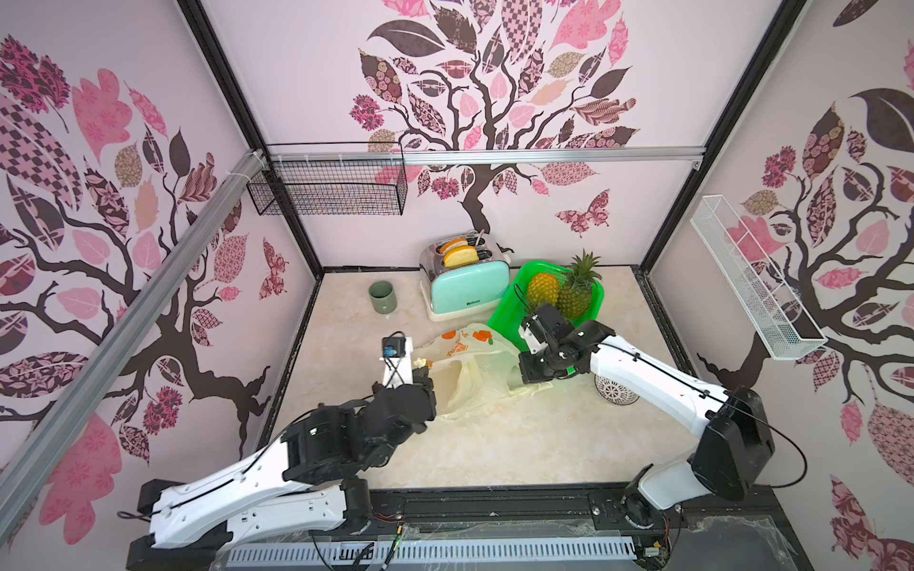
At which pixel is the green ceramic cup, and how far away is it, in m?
(382, 293), 1.080 m
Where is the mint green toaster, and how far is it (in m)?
(468, 291), 0.986 m
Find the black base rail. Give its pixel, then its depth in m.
(458, 513), 0.763 m
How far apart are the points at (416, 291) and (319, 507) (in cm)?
68.9
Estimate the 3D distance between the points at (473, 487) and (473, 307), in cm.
49.8
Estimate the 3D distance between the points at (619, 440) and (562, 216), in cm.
68.4
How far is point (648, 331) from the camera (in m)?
1.066
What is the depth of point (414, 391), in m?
0.460
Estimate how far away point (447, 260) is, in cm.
99.1
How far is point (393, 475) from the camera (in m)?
0.807
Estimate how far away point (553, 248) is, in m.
1.225
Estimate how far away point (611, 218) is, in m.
1.129
